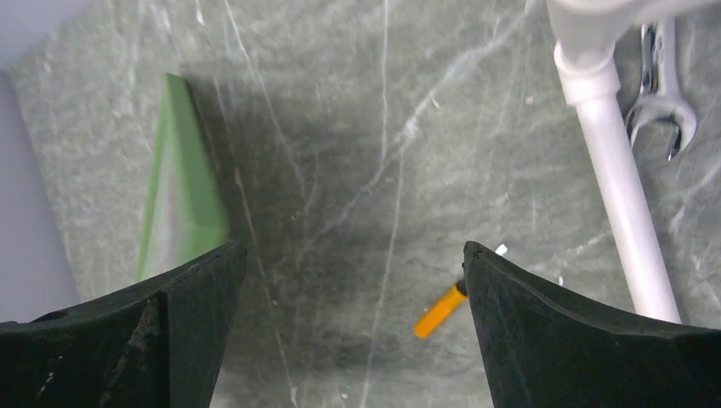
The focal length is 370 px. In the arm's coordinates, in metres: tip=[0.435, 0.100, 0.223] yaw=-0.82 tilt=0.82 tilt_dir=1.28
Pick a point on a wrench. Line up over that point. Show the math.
Wrench: pixel (665, 93)
Going straight down, the gripper lands at: (473, 184)
Offset right in the image ≈ 0.128 m
Offset up in the image ≈ 0.072 m
Image right, in the arm's axes = (cos(yaw), sin(yaw)) = (cos(-0.82), sin(-0.82)) = (0.682, -0.731)
Image up, in the arm's axes = (-sin(yaw), cos(yaw)) = (0.731, 0.682)
Move = offset right × image right + offset up × image up = 0.128 × (0.682, -0.731) + 0.072 × (0.731, 0.682) = (0.140, -0.044) m
Target = tip + move = (0.435, 0.100) + (0.140, -0.044) = (0.575, 0.056) m
Length of the move = √(0.140² + (-0.044)²) = 0.147 m
Lined up before the move (within 0.02 m)? 0.147 ≥ 0.02, so no
